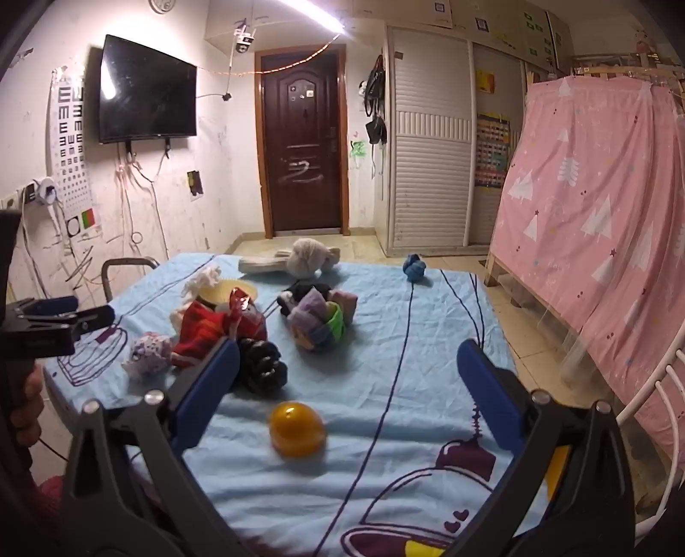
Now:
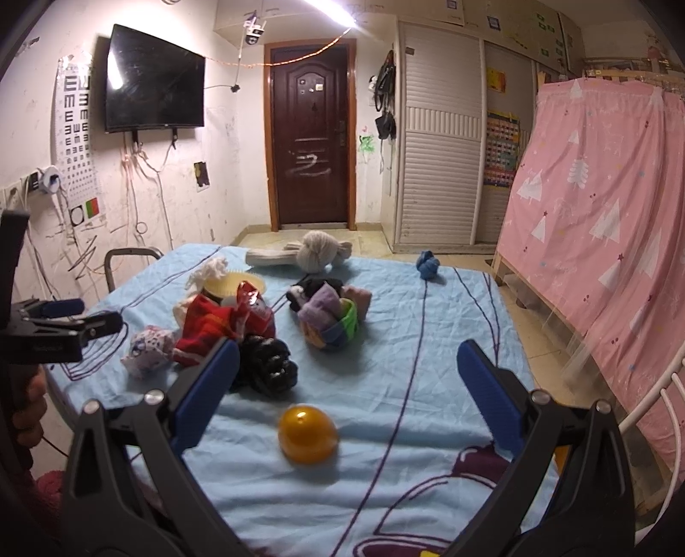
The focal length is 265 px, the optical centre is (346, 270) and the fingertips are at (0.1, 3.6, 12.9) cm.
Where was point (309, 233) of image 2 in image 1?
[298, 240]
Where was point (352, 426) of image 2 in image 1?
[338, 421]
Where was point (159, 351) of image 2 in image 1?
[157, 355]
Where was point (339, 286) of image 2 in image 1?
[326, 290]
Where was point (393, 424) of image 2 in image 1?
[378, 419]
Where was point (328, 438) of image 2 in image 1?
[315, 432]
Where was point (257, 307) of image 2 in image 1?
[249, 312]
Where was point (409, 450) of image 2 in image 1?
[393, 444]
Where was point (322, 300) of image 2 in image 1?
[309, 304]
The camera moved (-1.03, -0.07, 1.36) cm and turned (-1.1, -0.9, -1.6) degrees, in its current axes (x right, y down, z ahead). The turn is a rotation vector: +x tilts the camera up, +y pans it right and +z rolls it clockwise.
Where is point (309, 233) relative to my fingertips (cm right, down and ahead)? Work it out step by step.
Same point in image 1: (298, 240)
Lens distortion: small
Without the rotation = (298, 240) rotated by (1.1, 0.9, 1.6) degrees = (303, 234)
Shift in x = 303 - 309 = -6 px, too small to triangulate
Depth ≈ 35.7 cm
Right of the camera = (x - centre x) × depth / focal length = (309 - 346) × 35.7 / 265 = -5.0 cm
Down from the camera = (y - centre y) × depth / focal length = (233 - 270) × 35.7 / 265 = -5.0 cm
Offset = (right, down, depth) - fingertips = (-5.0, -5.0, 35.7) - (0.1, 3.6, 12.9) = (-5.1, -8.6, 22.8) cm
Between the fingers? no
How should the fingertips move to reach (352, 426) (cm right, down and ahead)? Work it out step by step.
Same point in image 1: (338, 421)
Lens distortion: too large to triangulate
Depth ≈ 16.4 cm
Right of the camera ≈ 0.4 cm
Down from the camera ≈ 11.0 cm
Offset = (right, down, depth) - fingertips = (0.4, 11.0, 16.4) - (0.1, 3.6, 12.9) = (0.3, 7.4, 3.5) cm
Between the fingers? no
